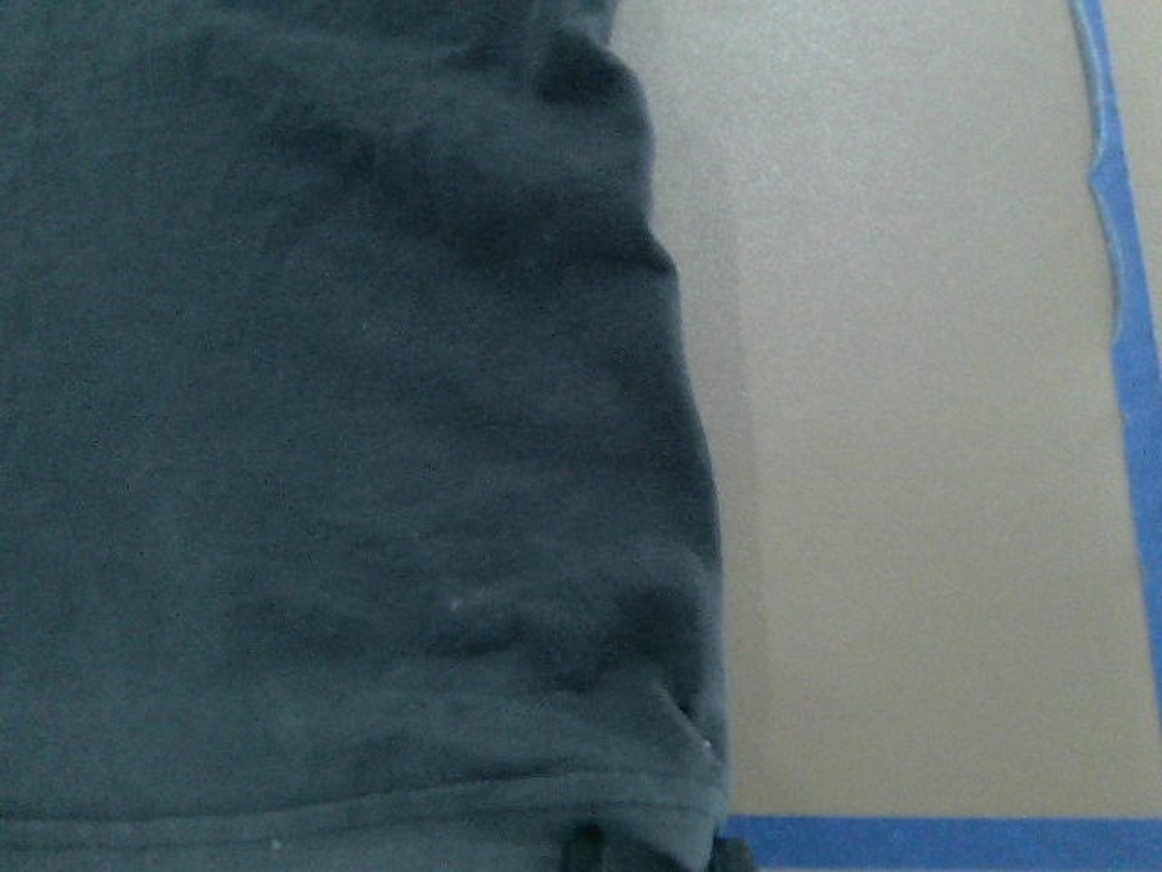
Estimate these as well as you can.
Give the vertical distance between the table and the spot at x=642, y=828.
Its height is 18 mm.
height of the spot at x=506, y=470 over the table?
Its height is 0 mm.
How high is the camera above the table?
It's 186 mm up.
